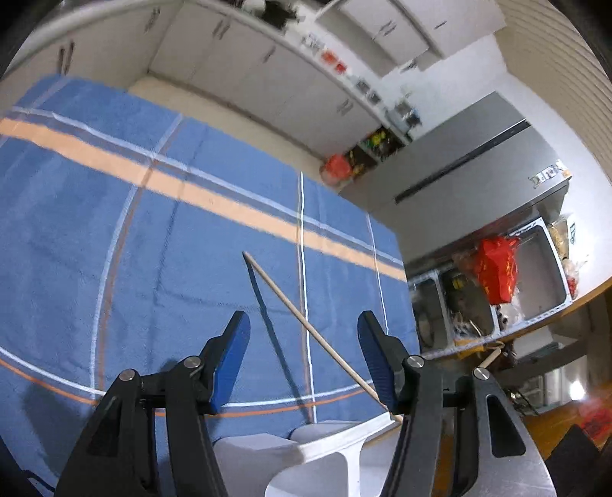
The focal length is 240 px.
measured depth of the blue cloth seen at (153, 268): 17.1 centimeters
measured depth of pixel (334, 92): 154.0 centimeters
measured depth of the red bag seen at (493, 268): 84.3 centimeters
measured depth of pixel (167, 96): 119.1 centimeters
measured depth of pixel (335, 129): 187.1 centimeters
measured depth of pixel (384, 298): 40.6 centimeters
